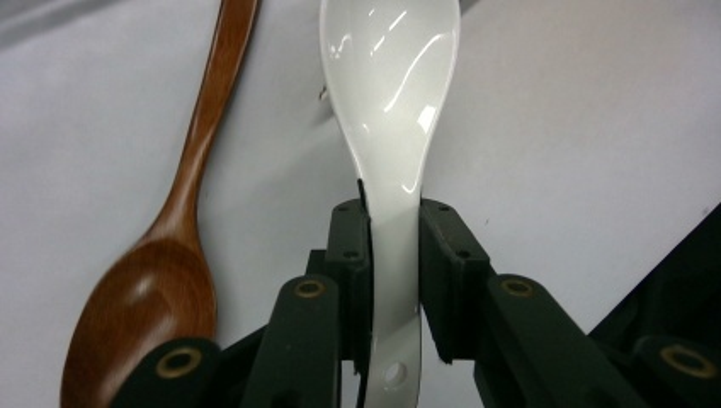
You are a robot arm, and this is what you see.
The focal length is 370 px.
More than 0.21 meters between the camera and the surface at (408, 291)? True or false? false
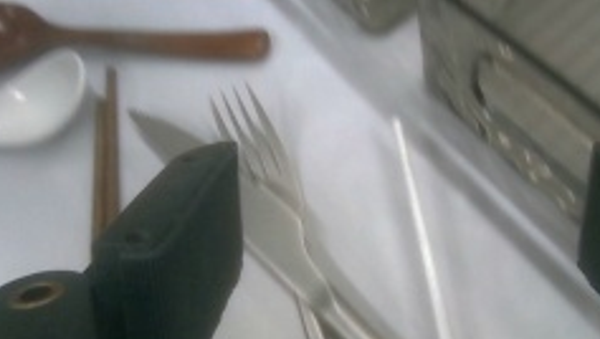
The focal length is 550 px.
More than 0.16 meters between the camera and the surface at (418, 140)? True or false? true
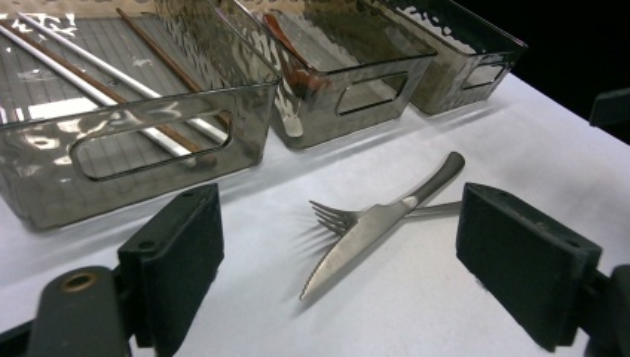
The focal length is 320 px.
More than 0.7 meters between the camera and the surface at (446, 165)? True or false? false
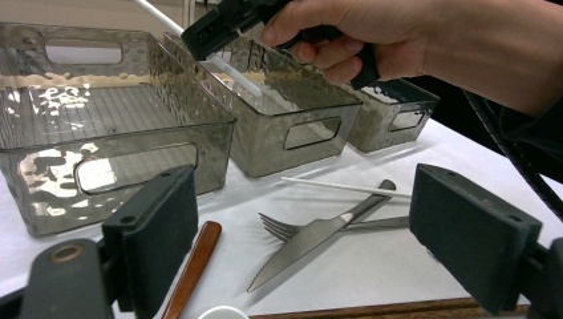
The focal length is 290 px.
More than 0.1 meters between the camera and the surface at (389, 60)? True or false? true
